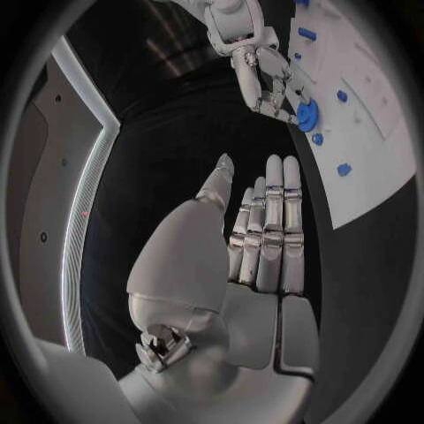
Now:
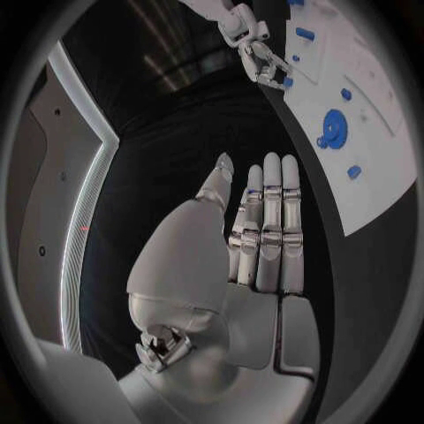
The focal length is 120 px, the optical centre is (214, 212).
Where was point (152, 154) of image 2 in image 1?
[153, 139]
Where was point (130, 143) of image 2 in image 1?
[131, 128]
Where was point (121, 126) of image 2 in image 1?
[122, 111]
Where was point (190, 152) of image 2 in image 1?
[191, 138]
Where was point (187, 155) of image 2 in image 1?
[188, 141]
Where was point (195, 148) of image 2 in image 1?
[196, 135]
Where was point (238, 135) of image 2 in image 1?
[239, 124]
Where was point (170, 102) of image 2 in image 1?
[172, 87]
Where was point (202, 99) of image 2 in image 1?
[205, 86]
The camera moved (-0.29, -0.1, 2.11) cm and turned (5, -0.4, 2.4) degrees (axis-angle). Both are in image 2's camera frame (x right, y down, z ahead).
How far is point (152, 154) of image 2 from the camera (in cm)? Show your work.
In image 1: (153, 139)
Lens distortion: too large to triangulate
Estimated depth: about 97.1 cm
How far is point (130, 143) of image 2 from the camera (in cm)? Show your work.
In image 1: (131, 128)
Lens distortion: too large to triangulate
Estimated depth: about 116.9 cm
